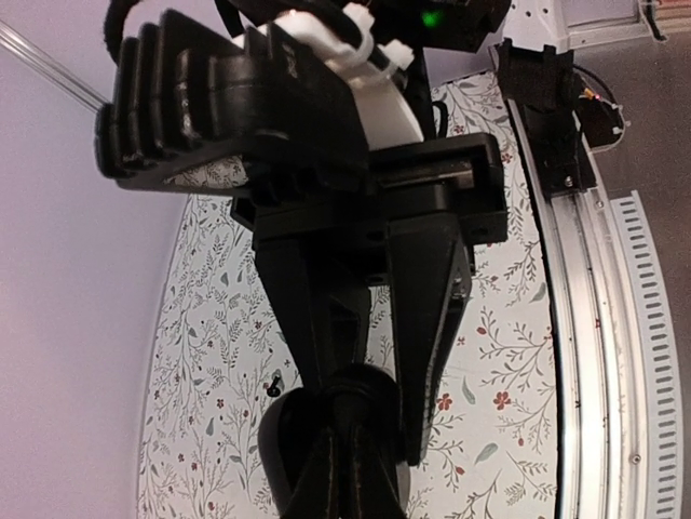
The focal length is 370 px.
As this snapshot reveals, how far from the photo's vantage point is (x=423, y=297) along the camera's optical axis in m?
0.102

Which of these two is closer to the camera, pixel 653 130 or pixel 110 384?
pixel 653 130

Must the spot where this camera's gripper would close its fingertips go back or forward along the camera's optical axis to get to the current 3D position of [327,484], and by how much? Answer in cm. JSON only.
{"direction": "back", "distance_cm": 2.8}

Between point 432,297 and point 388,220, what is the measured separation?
0.087 feet

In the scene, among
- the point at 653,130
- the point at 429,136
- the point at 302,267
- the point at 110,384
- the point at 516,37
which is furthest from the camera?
the point at 110,384

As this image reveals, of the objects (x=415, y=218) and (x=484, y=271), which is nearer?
(x=415, y=218)

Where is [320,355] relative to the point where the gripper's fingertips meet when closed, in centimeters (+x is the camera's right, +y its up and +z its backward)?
(-0.8, 1.9, -2.4)

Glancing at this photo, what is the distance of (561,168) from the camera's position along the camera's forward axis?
0.381m

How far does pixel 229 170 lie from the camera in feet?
0.213

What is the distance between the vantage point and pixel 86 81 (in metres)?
0.593

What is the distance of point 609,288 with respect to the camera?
0.315 metres

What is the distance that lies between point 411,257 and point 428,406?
0.156 ft

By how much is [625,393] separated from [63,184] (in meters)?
0.919

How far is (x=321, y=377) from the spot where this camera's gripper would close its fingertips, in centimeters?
2.5

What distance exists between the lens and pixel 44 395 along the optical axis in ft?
1.545

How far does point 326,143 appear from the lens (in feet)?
0.207

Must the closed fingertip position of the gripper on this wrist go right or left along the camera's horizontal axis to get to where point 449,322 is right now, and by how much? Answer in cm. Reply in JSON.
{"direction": "right", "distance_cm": 4.0}

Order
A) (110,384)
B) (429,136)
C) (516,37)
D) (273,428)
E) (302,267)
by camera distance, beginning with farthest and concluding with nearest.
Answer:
1. (110,384)
2. (516,37)
3. (429,136)
4. (302,267)
5. (273,428)

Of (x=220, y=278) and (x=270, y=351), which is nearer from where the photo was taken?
(x=270, y=351)

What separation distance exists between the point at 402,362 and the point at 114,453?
29.17 inches

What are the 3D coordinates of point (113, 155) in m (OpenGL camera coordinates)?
(-0.034, 0.015, -0.047)

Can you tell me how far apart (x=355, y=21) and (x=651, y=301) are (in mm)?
394

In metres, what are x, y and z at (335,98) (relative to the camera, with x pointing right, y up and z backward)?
(-0.001, 0.031, -0.068)

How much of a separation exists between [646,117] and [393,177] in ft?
1.544

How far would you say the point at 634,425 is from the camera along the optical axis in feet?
0.824

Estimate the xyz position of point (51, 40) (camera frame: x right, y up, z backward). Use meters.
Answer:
(-0.575, 0.422, -0.482)

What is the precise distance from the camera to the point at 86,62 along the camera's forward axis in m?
0.549
